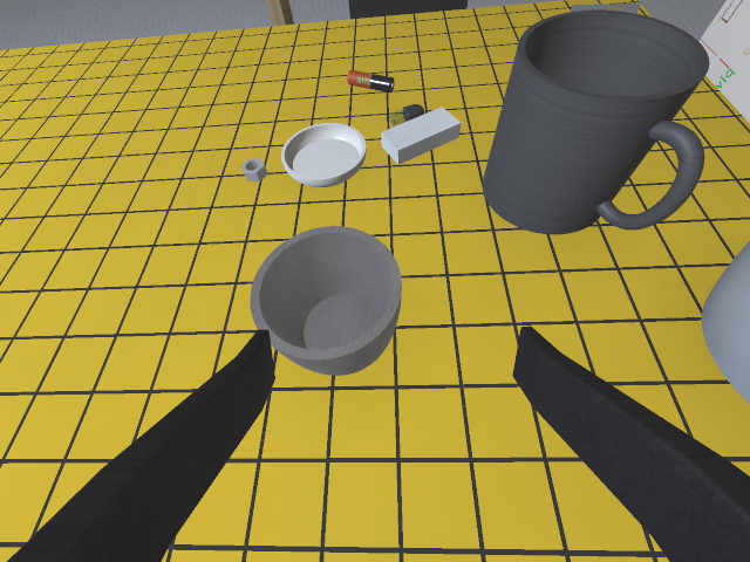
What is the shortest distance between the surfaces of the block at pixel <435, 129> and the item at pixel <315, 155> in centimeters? Approximately 1.6 cm.
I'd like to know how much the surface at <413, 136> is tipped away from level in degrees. Approximately 1°.
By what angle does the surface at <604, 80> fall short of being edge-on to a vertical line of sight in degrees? Approximately 0°.
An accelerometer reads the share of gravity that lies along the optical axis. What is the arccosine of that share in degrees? Approximately 31°.
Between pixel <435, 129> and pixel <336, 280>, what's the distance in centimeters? Approximately 17.3 cm.
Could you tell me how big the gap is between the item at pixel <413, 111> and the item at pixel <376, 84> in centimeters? Approximately 3.9 cm.
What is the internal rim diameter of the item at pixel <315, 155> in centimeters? Approximately 7.0 cm.
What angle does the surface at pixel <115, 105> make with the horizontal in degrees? Approximately 0°.
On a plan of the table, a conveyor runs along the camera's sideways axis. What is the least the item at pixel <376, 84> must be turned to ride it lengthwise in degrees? Approximately 26°.
